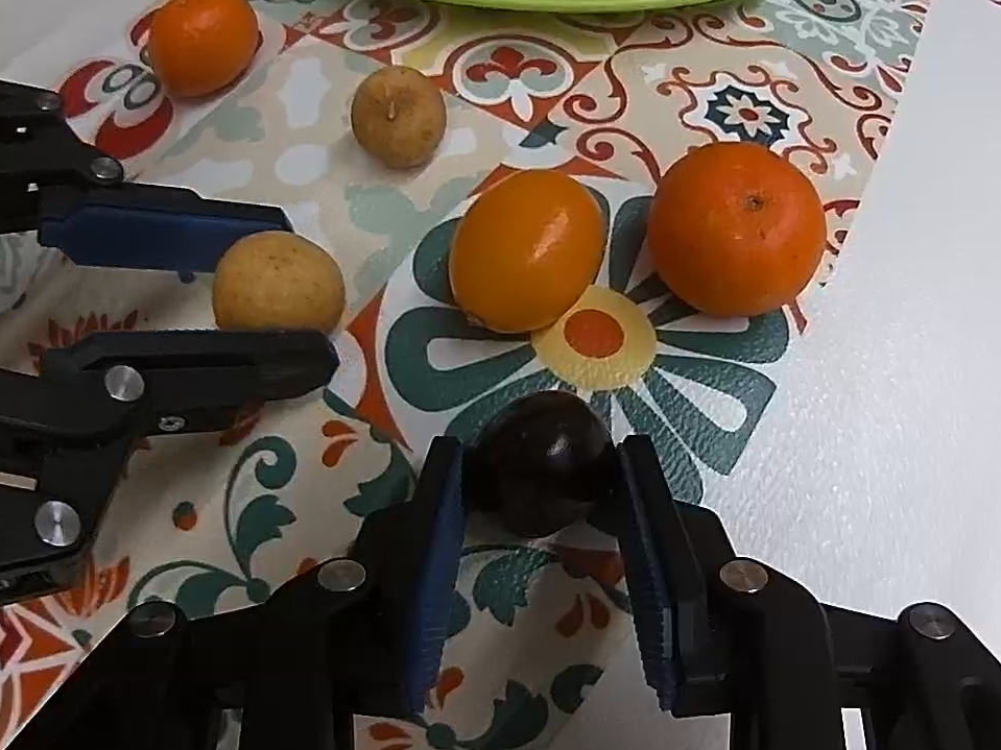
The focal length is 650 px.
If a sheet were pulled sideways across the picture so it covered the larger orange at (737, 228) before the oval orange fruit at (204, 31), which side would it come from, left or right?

right

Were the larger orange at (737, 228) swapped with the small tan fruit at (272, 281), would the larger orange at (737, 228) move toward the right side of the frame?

no

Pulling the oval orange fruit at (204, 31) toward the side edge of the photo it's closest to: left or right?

left

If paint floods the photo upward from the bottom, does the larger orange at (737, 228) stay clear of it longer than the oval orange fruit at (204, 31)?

no

